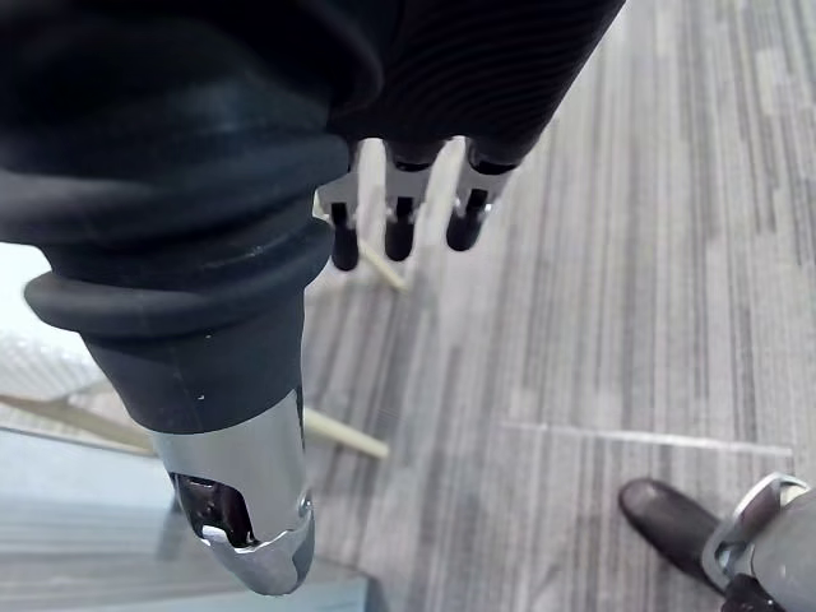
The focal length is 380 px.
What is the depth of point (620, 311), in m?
0.57
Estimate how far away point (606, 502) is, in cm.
48.6
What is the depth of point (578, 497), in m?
0.50
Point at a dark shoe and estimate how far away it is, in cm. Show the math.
Position in the image: (667, 517)
Edges: (661, 554), (698, 504)
Apparent span = √((698 - 661)² + (554 - 504)²) = 62 px
Physical span ≈ 7.1 cm
Distance = focal length · physical span / apparent span = 380 · 7.1 / 62 = 43.5 cm
